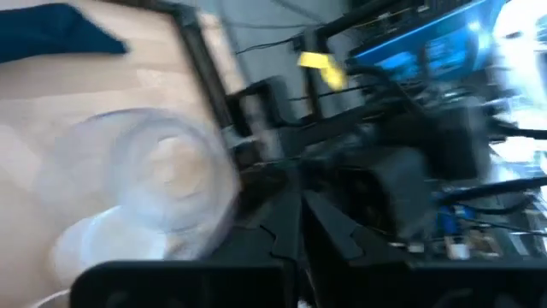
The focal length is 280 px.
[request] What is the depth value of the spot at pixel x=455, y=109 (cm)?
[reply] Looks like 19.0 cm.
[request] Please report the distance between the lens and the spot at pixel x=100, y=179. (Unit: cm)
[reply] It's 39.9 cm away.
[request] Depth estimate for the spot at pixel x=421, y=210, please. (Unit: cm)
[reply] I'd estimate 16.4 cm.
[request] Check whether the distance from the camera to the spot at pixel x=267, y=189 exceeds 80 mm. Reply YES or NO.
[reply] YES
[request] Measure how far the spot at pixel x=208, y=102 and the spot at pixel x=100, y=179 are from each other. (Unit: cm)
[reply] Roughly 31.8 cm.
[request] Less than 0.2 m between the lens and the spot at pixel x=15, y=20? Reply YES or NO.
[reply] NO
